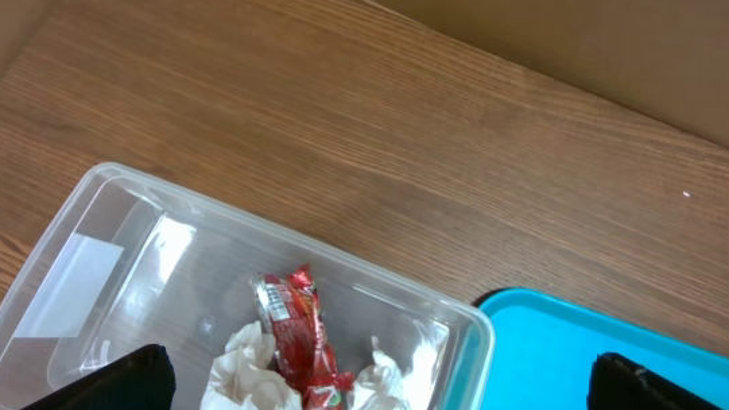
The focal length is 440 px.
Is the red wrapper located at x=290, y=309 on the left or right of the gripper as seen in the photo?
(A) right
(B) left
(B) left
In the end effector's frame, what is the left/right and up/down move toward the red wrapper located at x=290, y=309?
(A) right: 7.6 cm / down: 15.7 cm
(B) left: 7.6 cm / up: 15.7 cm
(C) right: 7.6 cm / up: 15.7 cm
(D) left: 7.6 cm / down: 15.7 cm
(D) left: 7.6 cm / down: 15.7 cm
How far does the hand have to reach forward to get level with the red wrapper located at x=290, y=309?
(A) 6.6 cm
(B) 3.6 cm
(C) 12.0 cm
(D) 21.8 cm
(D) 21.8 cm
